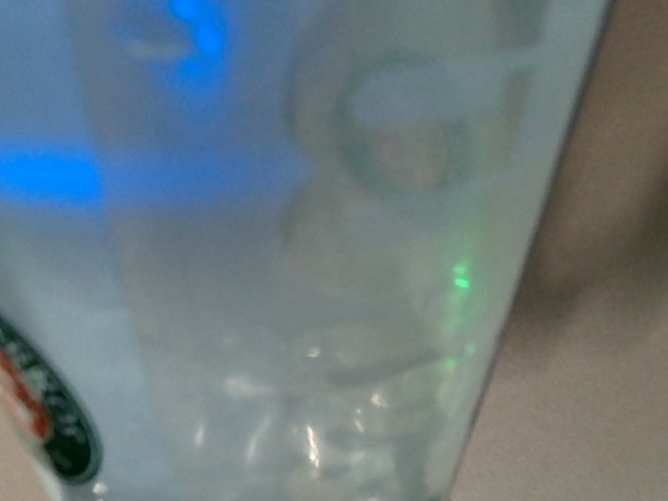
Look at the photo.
depth reading for the spot at pixel x=306, y=194	7.7 cm.
the spot at pixel x=36, y=87 z-depth	7.1 cm.
the spot at pixel x=451, y=435-the spot at pixel x=83, y=228 closer to camera	The spot at pixel x=83, y=228.
the spot at pixel x=503, y=221 distance to camera	9.5 cm.
depth reading for the spot at pixel x=379, y=467	9.6 cm.
true distance the spot at pixel x=340, y=266 to the spot at pixel x=83, y=228	3.5 cm.
the spot at pixel x=340, y=266 distance from viewpoint	8.2 cm.
